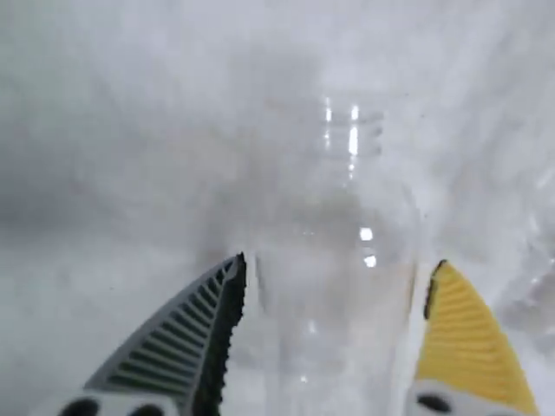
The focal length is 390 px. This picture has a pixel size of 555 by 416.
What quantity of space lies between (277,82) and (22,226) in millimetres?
91

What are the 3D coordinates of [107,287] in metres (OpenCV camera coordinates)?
(-0.058, 0.026, 0.132)

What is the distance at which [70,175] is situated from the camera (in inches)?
4.55

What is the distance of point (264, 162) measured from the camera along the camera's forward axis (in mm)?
114

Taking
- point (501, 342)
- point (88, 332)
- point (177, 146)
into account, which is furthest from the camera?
point (88, 332)

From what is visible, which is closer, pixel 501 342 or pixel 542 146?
pixel 501 342

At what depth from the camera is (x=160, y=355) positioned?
0.279ft

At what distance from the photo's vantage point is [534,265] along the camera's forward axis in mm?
129

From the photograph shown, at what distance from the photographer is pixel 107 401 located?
71 millimetres

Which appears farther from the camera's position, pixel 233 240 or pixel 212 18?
pixel 233 240

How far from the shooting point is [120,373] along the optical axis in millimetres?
79

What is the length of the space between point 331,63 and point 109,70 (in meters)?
0.059

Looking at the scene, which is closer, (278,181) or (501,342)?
(501,342)

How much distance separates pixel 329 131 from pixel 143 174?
5.6cm

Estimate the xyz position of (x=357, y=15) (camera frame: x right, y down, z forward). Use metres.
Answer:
(0.020, -0.049, 0.099)

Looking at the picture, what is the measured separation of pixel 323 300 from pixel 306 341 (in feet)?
0.057

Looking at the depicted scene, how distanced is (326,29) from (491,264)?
91 millimetres

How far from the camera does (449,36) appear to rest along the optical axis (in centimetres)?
10.1

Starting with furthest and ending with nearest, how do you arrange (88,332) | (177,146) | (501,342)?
(88,332) → (177,146) → (501,342)

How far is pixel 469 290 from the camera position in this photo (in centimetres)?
10.8

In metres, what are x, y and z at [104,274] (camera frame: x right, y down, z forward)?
(-0.058, 0.021, 0.130)

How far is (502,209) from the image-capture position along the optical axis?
0.121 metres

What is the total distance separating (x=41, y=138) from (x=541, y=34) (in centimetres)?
13.8
